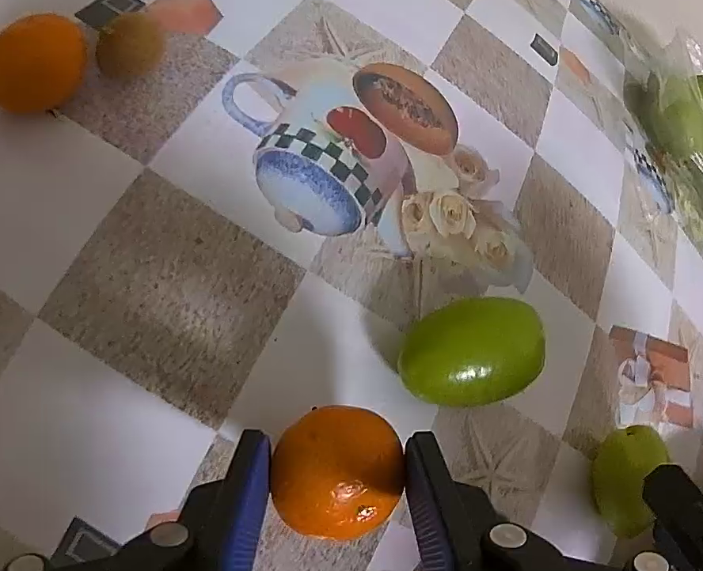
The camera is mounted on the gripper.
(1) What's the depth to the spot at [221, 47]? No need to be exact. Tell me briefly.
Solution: Around 7 inches.
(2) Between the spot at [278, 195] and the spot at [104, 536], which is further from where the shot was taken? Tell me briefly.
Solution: The spot at [278, 195], by depth.
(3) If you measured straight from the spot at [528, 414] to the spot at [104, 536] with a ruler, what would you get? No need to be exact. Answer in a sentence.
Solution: My estimate is 7 inches.
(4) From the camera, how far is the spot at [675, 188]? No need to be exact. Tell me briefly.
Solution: Estimated at 12 inches.
